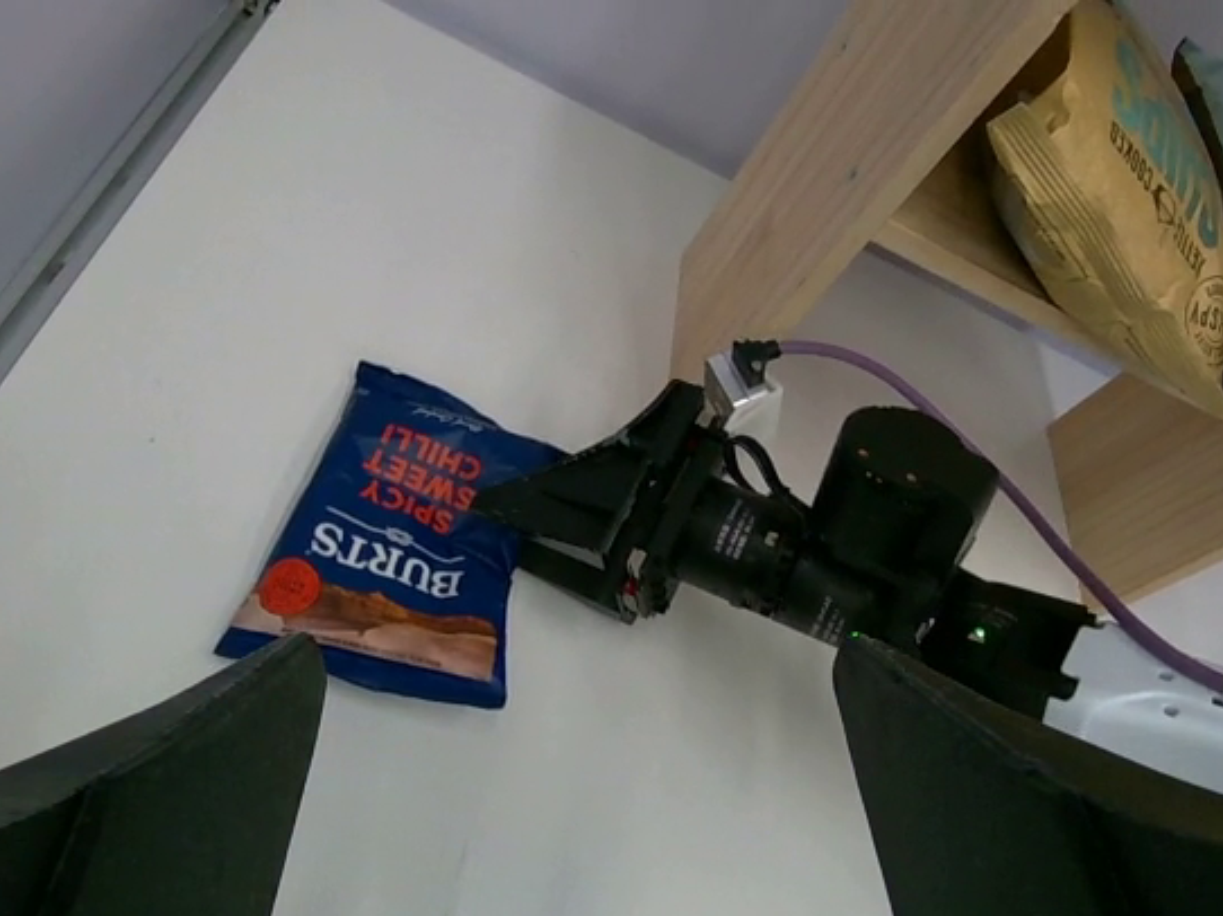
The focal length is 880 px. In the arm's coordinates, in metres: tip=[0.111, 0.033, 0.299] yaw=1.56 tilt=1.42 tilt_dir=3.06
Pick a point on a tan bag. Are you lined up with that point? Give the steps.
Tan bag: at (1106, 192)
Spot straight below the gripper: (326, 910)
Offset right in the picture ≈ 0.256 m
Offset up in the picture ≈ 0.279 m
Picture right, in the arm's axes = (cos(yaw), sin(yaw)) = (cos(1.56), sin(1.56)) = (0.011, 1.000)
Picture up, in the arm's axes = (-sin(yaw), cos(yaw)) = (-1.000, 0.011)
Move = offset right · picture right + offset up · picture up = 0.256 · (0.011, 1.000) + 0.279 · (-1.000, 0.011) = (-0.276, 0.259) m
Goal = tip + move = (0.111, 0.033) + (-0.276, 0.259) = (-0.165, 0.292) m
Distance to move = √((-0.276)² + 0.259²) = 0.378 m
Lined up (within 0.02 m)? 0.378 ≥ 0.02, so no
